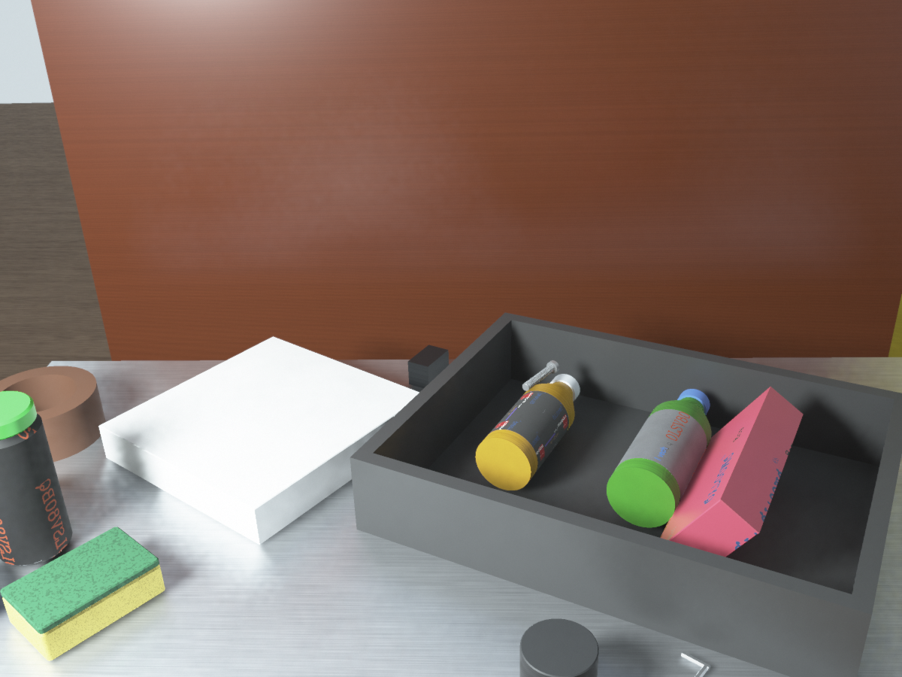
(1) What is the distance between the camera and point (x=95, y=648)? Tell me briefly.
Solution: I'd say 27.1 in.
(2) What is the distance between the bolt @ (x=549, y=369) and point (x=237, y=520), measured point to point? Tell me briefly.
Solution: Looks like 13.0 in.
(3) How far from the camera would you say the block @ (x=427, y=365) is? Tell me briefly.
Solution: Somewhere near 39.1 in.
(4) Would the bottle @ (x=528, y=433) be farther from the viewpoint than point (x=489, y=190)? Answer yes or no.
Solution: No
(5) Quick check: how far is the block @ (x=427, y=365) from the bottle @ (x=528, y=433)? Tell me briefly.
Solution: About 7.8 in, straight-line.
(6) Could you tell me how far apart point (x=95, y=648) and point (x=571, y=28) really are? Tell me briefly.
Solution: I'd say 31.4 in.
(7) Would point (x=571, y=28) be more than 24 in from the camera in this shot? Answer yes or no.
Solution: Yes
